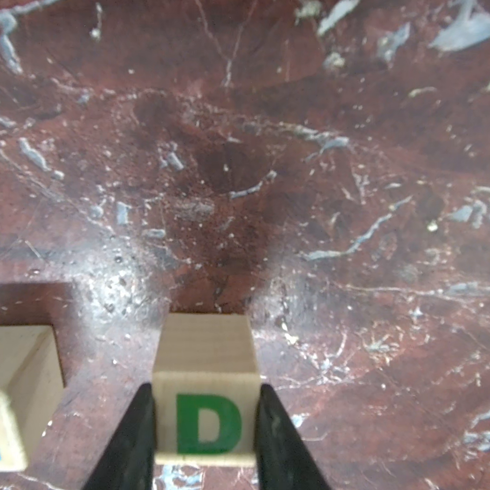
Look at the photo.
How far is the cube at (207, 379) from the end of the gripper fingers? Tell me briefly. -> Something like 1.5 centimetres.
